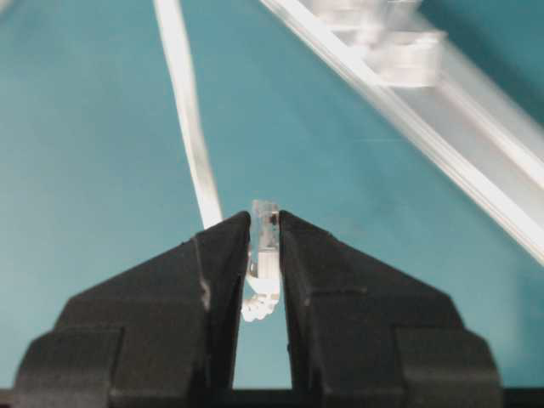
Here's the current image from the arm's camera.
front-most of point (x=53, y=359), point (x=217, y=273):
point (x=53, y=359)
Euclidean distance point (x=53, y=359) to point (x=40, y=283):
0.201 m
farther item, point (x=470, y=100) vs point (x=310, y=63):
point (x=310, y=63)
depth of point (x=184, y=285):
0.087 m
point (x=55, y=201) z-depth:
0.252 m
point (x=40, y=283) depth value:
0.253 m
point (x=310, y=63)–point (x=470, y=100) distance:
0.071 m
